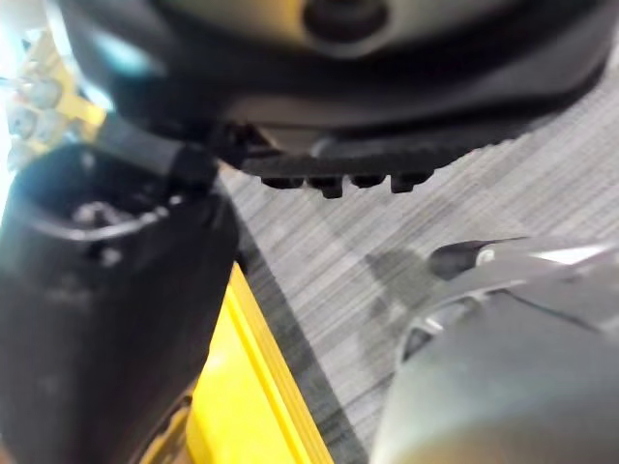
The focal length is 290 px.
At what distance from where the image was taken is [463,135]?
5.8 cm

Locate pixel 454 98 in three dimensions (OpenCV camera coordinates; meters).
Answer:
(0.021, -0.022, 0.045)

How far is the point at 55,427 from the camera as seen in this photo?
0.04 meters

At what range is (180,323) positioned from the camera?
0.05 m

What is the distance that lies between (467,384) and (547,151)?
0.56m

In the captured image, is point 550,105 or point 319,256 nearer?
point 550,105

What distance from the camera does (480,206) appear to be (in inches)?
22.59

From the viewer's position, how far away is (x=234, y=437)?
0.49 meters

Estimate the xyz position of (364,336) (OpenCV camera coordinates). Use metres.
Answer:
(0.105, 0.214, 0.639)

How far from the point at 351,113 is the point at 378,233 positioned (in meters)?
0.62

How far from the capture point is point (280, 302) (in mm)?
726

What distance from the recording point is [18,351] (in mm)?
39

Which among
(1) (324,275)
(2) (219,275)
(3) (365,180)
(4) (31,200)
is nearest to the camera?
(4) (31,200)

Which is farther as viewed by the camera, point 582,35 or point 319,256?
point 319,256

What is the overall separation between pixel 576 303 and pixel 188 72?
9.57 inches

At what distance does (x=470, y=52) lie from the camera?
0.04m

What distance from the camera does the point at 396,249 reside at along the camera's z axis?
0.63 meters

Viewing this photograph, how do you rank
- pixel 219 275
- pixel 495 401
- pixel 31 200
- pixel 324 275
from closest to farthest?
pixel 31 200 < pixel 219 275 < pixel 495 401 < pixel 324 275

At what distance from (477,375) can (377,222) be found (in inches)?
19.63

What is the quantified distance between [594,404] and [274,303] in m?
0.66

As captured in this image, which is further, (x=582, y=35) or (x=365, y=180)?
(x=365, y=180)

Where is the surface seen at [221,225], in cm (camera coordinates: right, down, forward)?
(-1.9, -0.3, 6.1)

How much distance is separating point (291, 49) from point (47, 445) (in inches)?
2.56
